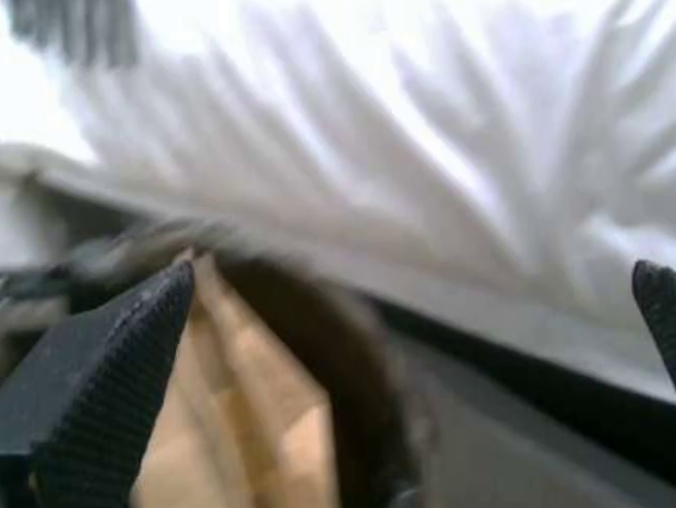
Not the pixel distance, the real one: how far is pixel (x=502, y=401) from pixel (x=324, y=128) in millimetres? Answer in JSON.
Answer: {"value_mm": 307}
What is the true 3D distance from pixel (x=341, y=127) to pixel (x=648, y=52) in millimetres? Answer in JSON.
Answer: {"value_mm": 279}
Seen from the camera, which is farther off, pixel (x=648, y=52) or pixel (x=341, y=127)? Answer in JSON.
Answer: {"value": "pixel (x=341, y=127)"}
